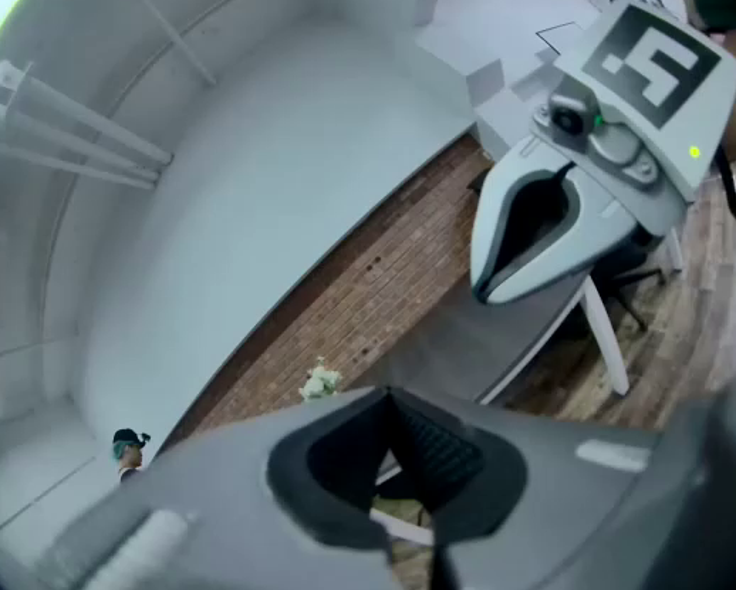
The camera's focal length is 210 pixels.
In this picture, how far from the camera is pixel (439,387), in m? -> 0.657 meters
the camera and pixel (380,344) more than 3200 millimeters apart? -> No
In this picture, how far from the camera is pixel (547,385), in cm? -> 97.3 centimeters
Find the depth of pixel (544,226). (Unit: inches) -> 4.6 inches
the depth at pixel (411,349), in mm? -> 1067 millimeters
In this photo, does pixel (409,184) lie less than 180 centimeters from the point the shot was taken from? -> Yes
